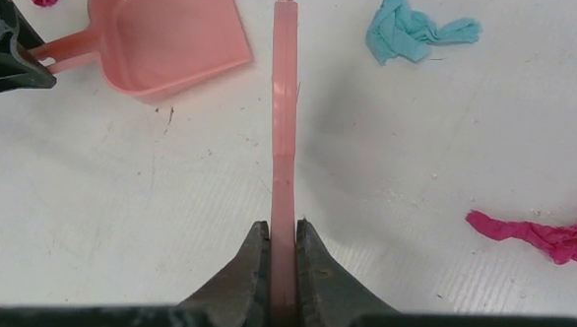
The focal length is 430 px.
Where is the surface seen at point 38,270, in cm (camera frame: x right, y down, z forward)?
(-23.7, 10.1, 39.7)

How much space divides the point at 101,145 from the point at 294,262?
350 mm

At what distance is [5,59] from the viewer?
1.072 feet

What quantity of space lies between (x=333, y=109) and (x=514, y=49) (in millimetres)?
139

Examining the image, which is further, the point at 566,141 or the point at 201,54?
the point at 201,54

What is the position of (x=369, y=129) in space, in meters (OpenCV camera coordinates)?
(0.063, -0.026, 0.331)

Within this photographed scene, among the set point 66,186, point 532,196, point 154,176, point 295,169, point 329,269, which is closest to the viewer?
point 329,269

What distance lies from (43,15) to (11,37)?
0.203 meters

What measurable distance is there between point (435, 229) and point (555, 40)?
0.526ft

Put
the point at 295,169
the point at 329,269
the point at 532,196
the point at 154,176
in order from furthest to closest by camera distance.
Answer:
1. the point at 154,176
2. the point at 295,169
3. the point at 532,196
4. the point at 329,269

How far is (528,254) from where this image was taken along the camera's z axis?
27.9cm

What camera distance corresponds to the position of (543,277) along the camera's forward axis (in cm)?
27.4

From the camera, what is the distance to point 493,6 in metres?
0.324

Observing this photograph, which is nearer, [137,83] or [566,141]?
[566,141]

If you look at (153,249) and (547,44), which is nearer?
(547,44)

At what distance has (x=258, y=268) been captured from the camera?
9.8 cm

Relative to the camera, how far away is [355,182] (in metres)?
0.325

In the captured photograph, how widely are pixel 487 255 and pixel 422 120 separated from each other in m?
0.107

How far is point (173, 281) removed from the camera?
1.158 ft

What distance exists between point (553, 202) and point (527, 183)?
2.0 centimetres

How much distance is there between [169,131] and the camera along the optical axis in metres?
0.387

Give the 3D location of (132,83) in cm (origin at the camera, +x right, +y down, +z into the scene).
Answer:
(-14.8, -7.6, 40.4)

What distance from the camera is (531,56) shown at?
308 millimetres
